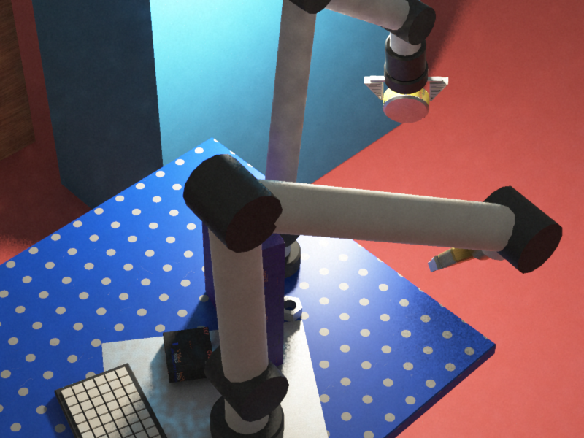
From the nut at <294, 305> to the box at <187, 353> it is 0.7 feet.
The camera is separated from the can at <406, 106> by 7.4 feet.
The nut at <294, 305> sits 7.1 feet from the camera.
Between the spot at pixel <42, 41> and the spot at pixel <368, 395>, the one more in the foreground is the spot at pixel <368, 395>.
